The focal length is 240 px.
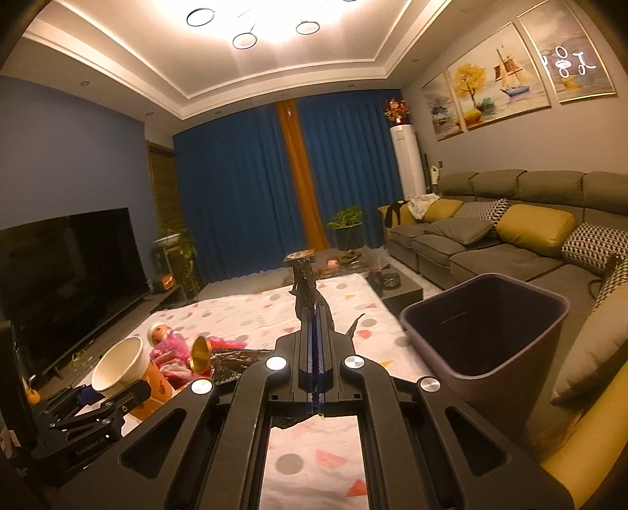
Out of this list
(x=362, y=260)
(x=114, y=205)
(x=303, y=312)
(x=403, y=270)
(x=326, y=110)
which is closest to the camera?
(x=303, y=312)

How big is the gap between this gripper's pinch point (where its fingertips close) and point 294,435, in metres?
0.22

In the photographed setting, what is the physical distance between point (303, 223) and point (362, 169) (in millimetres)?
1181

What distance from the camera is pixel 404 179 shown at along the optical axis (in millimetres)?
3225

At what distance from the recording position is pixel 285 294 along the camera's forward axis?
28.61 inches

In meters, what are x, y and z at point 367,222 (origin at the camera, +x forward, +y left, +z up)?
(3.492, -0.814, 0.515)

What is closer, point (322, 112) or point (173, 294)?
point (173, 294)

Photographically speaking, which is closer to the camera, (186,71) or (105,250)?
(105,250)

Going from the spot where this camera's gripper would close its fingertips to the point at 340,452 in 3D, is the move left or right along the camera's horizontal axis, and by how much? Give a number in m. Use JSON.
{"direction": "right", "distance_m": 0.031}

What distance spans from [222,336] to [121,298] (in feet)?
5.66

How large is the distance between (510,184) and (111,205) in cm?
357.0

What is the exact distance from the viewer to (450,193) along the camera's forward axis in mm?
2470

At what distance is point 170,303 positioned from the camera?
203.8 cm

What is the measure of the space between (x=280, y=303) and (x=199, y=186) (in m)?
3.29

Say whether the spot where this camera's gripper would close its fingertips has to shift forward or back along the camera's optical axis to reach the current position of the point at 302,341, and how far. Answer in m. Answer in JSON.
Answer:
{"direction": "back", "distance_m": 0.037}

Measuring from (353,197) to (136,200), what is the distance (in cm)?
286.5

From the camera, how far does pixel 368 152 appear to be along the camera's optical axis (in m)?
3.30

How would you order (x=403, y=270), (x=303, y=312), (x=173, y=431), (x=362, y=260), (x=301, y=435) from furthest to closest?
(x=403, y=270), (x=362, y=260), (x=301, y=435), (x=303, y=312), (x=173, y=431)

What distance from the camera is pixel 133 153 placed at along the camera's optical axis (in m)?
2.05

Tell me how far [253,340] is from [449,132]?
3.13 metres

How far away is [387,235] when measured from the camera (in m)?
2.87

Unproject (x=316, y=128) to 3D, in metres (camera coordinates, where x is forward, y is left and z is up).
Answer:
(3.205, -0.058, 1.890)

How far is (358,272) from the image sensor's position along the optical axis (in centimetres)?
112.2

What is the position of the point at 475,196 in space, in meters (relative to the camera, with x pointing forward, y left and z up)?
(2.033, -1.678, 0.622)

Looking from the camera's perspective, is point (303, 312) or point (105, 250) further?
point (105, 250)

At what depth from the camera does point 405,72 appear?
2478mm

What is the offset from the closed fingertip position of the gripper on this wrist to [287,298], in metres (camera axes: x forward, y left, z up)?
(0.567, 0.073, -0.084)
